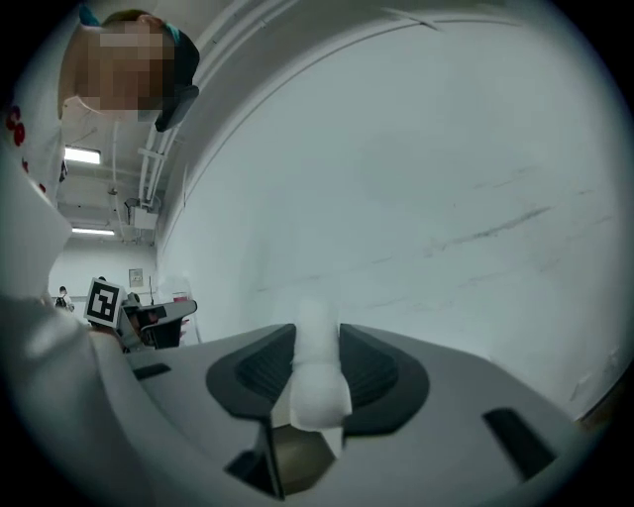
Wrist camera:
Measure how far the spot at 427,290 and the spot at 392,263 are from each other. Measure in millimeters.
105
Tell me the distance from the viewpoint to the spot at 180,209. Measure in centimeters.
132.4
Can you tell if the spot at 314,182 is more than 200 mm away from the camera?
Yes
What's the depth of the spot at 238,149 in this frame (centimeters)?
70.9
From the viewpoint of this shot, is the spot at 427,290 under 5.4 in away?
No
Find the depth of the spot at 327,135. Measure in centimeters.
43.0
